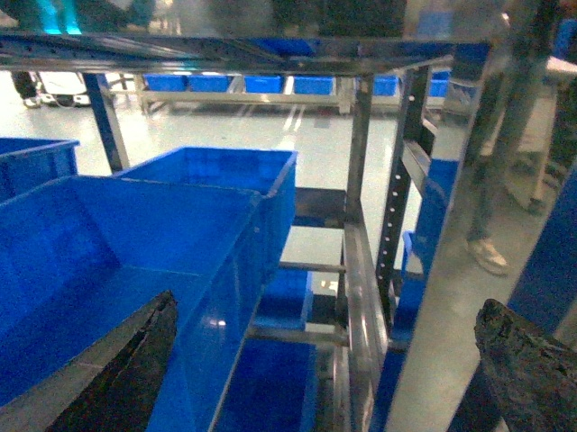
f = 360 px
Input: Distance of the point at (45, 276) from camera < 1000 millimetres?
[1] Yes [2] No
Output: 1
Input: Is it the point at (416, 338) or the point at (40, 153) that's closer to the camera?
[1] the point at (40, 153) [2] the point at (416, 338)
Output: 2
Input: The point at (22, 313) or the point at (112, 388), which one's closer?
[1] the point at (112, 388) [2] the point at (22, 313)
Output: 1
Input: Can you tell me which is farther away, the point at (54, 377) or the point at (413, 401)?
[1] the point at (54, 377) [2] the point at (413, 401)
Output: 2
Input: How far is the point at (112, 388) to the point at (45, 276)?
[1] 1248 millimetres [2] 577 millimetres
Output: 2
Input: How far apart, point to point, are the point at (416, 338) and the point at (413, 401)?
[1] 107 millimetres [2] 51 millimetres
Output: 2
